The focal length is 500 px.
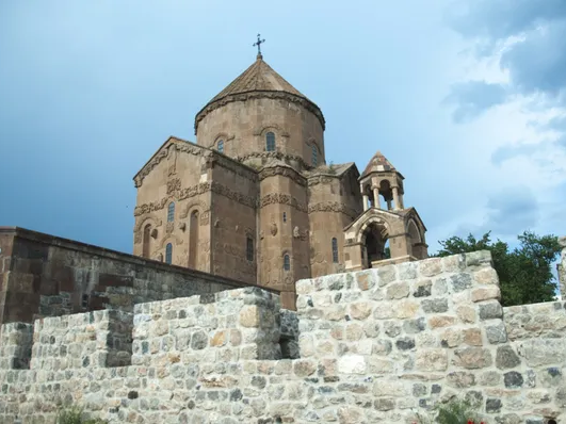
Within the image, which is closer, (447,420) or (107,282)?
(447,420)

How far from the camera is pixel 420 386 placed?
5.10m

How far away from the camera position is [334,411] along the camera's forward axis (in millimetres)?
5496

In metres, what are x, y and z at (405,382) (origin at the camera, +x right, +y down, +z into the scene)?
(1.27, 1.78, 5.19)

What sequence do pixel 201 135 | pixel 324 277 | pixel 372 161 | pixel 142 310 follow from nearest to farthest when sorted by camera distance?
1. pixel 324 277
2. pixel 142 310
3. pixel 372 161
4. pixel 201 135

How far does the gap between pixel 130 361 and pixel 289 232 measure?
56.2 ft

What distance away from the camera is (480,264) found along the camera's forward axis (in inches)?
200

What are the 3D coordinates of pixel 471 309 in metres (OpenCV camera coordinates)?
(1.91, 0.99, 5.05)

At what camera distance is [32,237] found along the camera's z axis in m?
10.1

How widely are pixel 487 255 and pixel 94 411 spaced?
6.01 m

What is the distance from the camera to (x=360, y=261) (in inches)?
867

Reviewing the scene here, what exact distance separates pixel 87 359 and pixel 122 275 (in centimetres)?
382

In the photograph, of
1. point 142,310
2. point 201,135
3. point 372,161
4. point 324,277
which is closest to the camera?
point 324,277

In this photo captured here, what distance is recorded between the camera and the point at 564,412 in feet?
14.5

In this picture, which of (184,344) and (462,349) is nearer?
(462,349)

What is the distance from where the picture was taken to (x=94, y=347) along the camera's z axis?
25.5 feet

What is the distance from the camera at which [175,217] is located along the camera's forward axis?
77.7 feet

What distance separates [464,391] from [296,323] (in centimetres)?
297

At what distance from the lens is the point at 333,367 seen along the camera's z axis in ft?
18.6

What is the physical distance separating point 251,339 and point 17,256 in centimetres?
605

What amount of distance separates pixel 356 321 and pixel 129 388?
3628 mm

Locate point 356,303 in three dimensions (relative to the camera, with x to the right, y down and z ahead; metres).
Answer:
(0.85, 1.05, 5.74)

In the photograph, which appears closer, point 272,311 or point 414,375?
point 414,375
